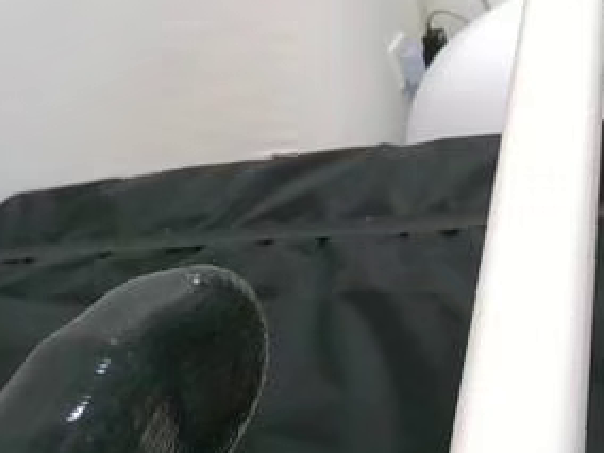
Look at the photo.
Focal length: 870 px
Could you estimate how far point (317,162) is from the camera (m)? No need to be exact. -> 0.61 meters
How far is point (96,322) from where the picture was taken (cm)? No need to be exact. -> 8 centimeters
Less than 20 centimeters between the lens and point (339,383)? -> no
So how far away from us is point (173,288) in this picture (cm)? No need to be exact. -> 9 centimeters
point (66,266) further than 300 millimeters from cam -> yes
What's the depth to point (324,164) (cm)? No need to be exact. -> 60 centimeters
